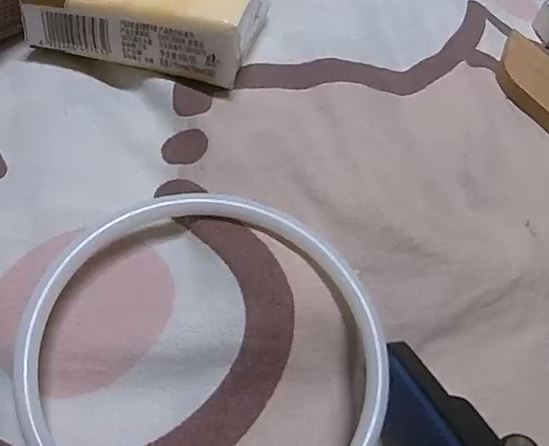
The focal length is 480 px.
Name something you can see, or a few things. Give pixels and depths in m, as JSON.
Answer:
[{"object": "yellow tissue pack", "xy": [147, 8], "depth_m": 0.124}]

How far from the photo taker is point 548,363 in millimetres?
120

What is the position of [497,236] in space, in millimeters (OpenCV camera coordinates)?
(71, 4, 138)

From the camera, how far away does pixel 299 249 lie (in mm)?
118

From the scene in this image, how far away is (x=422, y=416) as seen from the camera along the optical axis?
8.8 cm

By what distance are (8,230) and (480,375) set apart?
128mm

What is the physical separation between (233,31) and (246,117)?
2.5 centimetres

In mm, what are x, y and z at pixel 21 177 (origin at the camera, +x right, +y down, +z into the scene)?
(-68, -12, 115)

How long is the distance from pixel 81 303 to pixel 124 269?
1.3 cm

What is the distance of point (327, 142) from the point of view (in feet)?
0.455

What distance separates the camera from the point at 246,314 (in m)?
0.107

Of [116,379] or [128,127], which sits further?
[128,127]

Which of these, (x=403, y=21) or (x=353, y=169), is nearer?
(x=353, y=169)

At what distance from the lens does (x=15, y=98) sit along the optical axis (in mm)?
131

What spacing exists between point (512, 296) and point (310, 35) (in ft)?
0.368

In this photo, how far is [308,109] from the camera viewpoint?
0.143m

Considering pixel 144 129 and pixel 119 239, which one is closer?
pixel 119 239

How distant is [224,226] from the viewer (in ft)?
0.386
